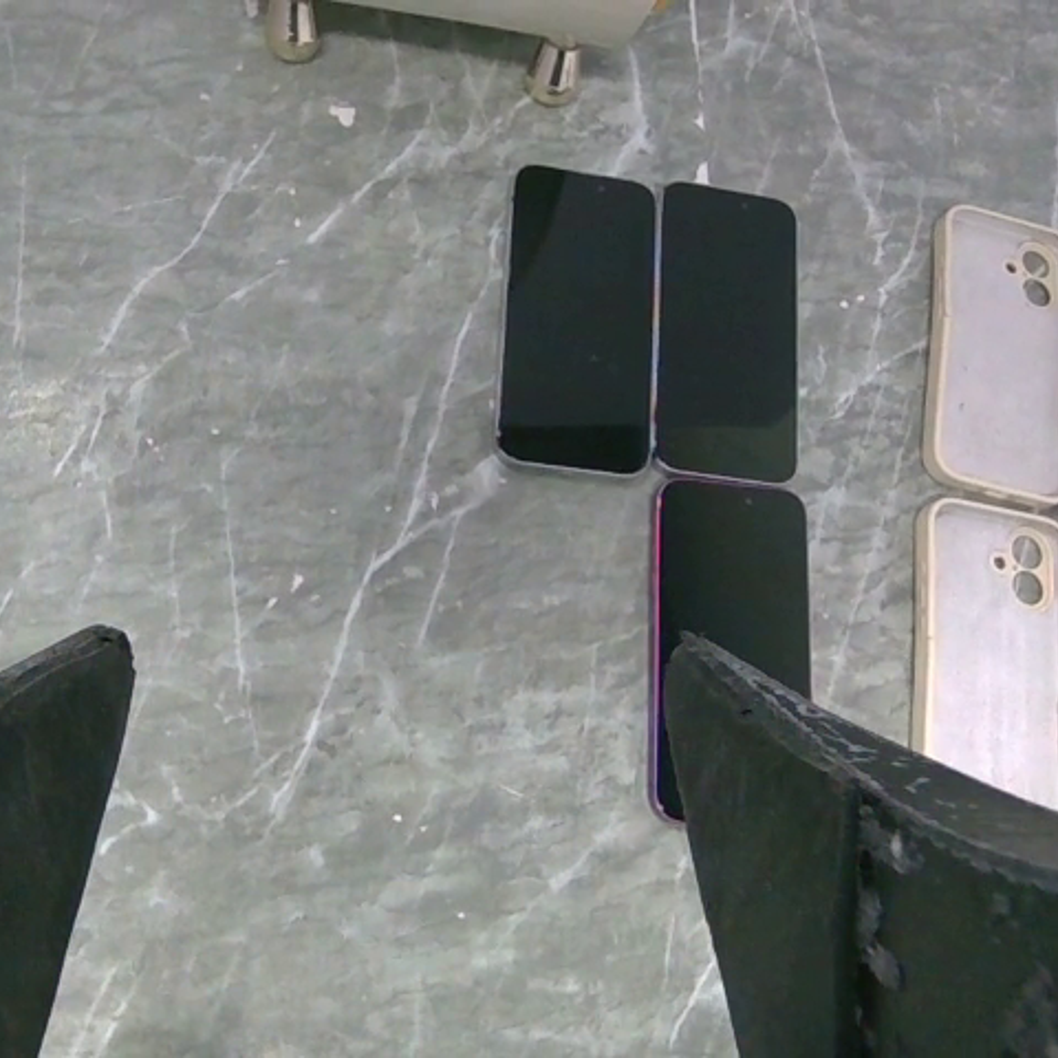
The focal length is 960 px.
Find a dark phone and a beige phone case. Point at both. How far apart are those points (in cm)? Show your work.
Dark phone: at (583, 236), depth: about 44.0 cm
Beige phone case: at (997, 660), depth: about 43.2 cm
Offset across the image: about 27.1 cm
Depth offset = 44.0 - 43.2 = 0.8 cm
Distance = sqrt(offset across the image^2 + depth offset^2) = sqrt(27.1^2 + 0.8^2) = 27.1 cm
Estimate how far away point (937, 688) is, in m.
0.423
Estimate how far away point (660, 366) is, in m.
0.432
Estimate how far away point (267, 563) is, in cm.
38.8
